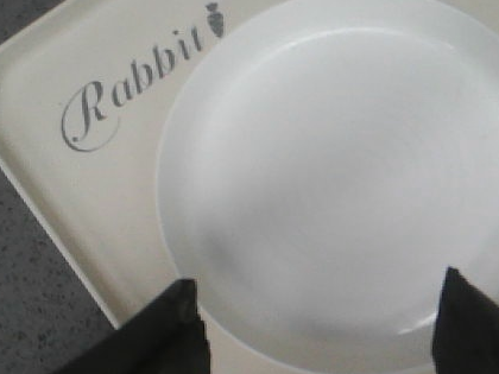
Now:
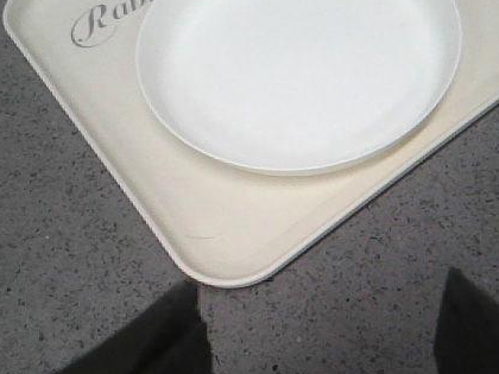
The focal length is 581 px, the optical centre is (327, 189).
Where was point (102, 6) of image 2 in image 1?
[97, 84]
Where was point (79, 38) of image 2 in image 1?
[72, 136]
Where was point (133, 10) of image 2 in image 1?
[139, 92]
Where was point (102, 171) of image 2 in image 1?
hidden
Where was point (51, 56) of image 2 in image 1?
[42, 164]
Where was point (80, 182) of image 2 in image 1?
hidden
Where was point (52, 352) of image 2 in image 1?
out of view
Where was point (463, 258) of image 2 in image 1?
out of view
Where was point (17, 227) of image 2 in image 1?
out of view
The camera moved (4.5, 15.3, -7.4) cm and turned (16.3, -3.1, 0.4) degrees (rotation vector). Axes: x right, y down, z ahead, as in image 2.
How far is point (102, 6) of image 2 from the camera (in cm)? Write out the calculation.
Match in image 1: (97, 84)
Lens distortion: small
With the camera's turn undone = (97, 84) rotated by (-16.3, 3.1, -0.4) degrees = (135, 253)
Parallax in y = 253 - 6 = 247 px
Pixels from centre = 253 - 189 = 64 px
Depth = (focal length * move down - pixels from centre * move ahead) / parallax = (581 * 15.3 - 64 * (-7.4)) / 247 = (8889.3 - (-473.6)) / 247 = 9362.9 / 247 = 37.9 cm
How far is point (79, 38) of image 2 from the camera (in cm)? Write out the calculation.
Match in image 1: (72, 136)
Lens distortion: small
With the camera's turn undone = (72, 136) rotated by (-16.3, 3.1, -0.4) degrees = (106, 304)
Parallax in y = 304 - 38 = 266 px
Pixels from centre = 304 - 189 = 115 px
Depth = (focal length * move down - pixels from centre * move ahead) / parallax = (581 * 15.3 - 115 * (-7.4)) / 266 = (8889.3 - (-851)) / 266 = 9740.3 / 266 = 36.6 cm
